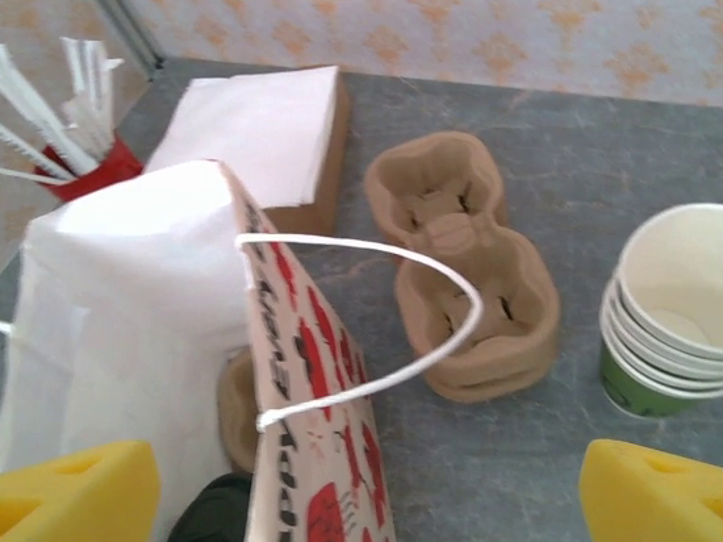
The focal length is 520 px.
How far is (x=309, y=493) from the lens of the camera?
211mm

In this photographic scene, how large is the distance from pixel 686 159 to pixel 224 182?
1.495 feet

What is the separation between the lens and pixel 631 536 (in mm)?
77

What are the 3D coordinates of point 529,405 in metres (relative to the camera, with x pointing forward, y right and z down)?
(0.414, 0.136, 0.109)

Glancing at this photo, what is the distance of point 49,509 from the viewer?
6.7 cm

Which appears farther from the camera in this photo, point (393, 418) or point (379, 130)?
point (379, 130)

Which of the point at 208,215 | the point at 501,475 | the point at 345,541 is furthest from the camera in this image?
the point at 501,475

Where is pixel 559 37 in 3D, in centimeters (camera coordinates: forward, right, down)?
(52.9, 20.6, -24.3)

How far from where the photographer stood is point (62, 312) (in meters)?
0.275

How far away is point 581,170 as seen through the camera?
0.516 metres

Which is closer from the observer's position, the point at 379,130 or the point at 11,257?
the point at 379,130

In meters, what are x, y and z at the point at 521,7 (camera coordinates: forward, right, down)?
(0.520, 0.164, -0.270)

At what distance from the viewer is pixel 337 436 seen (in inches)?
11.04

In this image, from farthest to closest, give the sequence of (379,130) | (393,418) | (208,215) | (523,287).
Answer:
(379,130) → (393,418) → (523,287) → (208,215)

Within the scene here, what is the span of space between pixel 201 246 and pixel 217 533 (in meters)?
0.161

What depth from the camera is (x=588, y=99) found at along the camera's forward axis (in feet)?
1.841

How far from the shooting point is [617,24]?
0.494m

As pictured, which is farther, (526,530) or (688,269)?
(526,530)

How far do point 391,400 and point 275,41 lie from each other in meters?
0.523

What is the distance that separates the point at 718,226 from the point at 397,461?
282 mm

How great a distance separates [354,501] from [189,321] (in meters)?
0.179

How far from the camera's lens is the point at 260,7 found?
2.194 ft

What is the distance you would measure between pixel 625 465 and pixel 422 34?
0.604 meters
